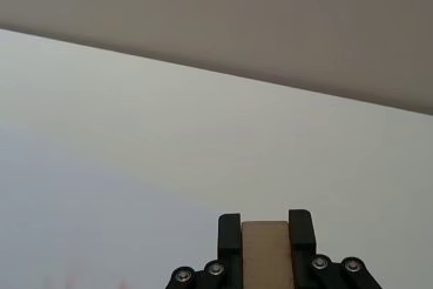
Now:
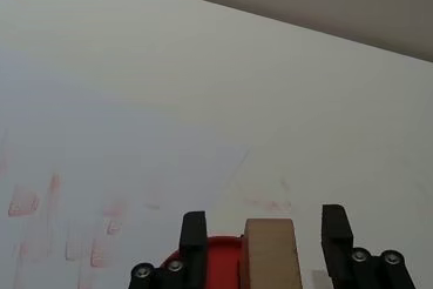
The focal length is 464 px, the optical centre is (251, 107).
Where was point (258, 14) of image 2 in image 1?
[285, 85]
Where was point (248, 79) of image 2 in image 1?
[285, 158]
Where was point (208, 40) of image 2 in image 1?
[242, 120]
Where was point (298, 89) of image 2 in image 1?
[334, 164]
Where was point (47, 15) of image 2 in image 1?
[89, 110]
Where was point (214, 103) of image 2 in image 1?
[257, 188]
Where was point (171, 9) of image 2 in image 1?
[204, 91]
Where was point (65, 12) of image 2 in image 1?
[105, 104]
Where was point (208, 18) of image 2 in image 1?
[239, 96]
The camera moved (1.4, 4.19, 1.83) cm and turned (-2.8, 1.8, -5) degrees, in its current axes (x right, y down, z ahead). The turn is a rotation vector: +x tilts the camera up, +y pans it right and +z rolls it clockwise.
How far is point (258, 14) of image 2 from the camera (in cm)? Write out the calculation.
Match in image 1: (285, 85)
Lens distortion: small
Corrected for the turn = (285, 85) rotated by (2.8, -1.8, 5) degrees = (273, 65)
Disparity in y = 65 - 14 = 51 px
Pixels from centre = 65 - 107 = -42 px
Depth = (focal length * move down - pixels from centre * move ahead) / disparity = (464 * 4.19 - (-42) * 1.83) / 51 = (1944.16 - (-76.86)) / 51 = 2021.02 / 51 = 39.6 cm
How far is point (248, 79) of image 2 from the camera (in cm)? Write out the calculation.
Match in image 1: (285, 158)
Lens distortion: small
Corrected for the turn = (285, 158) rotated by (2.8, -1.8, 5) degrees = (267, 137)
Disparity in y = 137 - 79 = 58 px
Pixels from centre = 137 - 107 = 30 px
Depth = (focal length * move down - pixels from centre * move ahead) / disparity = (464 * 4.19 - 30 * 1.83) / 58 = (1944.16 - 54.9) / 58 = 1889.26 / 58 = 32.6 cm
